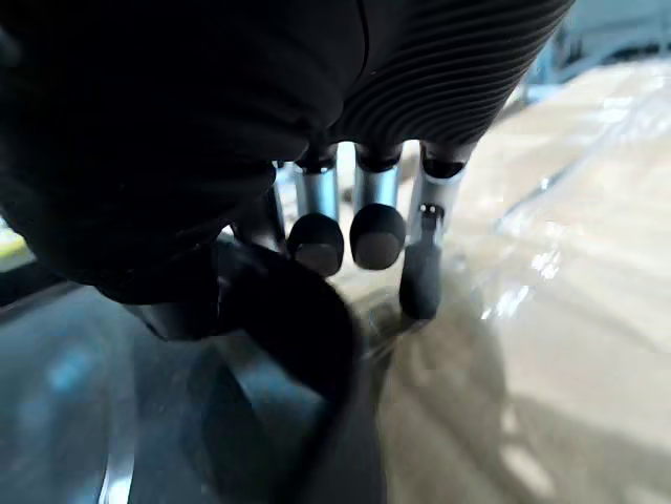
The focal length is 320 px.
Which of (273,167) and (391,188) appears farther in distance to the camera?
(391,188)

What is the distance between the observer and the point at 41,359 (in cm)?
18.2

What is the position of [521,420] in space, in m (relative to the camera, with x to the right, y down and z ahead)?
(0.059, 0.047, 0.096)

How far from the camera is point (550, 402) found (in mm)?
100

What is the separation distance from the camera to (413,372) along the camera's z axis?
13.1cm

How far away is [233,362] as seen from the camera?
0.455 feet

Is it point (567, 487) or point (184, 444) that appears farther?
point (184, 444)

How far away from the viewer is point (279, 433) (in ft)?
0.386

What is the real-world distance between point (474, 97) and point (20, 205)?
0.298 ft

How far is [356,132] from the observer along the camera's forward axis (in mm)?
85

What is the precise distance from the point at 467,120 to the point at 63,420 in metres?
0.204

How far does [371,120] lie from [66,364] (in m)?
0.202

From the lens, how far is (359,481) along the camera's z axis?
83 mm

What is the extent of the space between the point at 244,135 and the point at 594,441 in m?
0.123

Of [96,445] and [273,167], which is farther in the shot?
[96,445]

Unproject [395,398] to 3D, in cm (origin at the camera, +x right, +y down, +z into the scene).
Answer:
(2.5, 4.8, 11.7)

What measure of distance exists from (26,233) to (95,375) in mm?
145

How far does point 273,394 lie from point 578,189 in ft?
0.687

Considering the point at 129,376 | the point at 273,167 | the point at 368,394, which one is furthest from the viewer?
the point at 129,376

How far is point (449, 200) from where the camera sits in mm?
118

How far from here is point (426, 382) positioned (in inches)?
4.87

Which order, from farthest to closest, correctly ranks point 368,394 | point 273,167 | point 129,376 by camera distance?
point 129,376, point 368,394, point 273,167

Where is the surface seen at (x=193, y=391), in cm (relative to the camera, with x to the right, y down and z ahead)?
(-5.8, 5.4, 13.7)
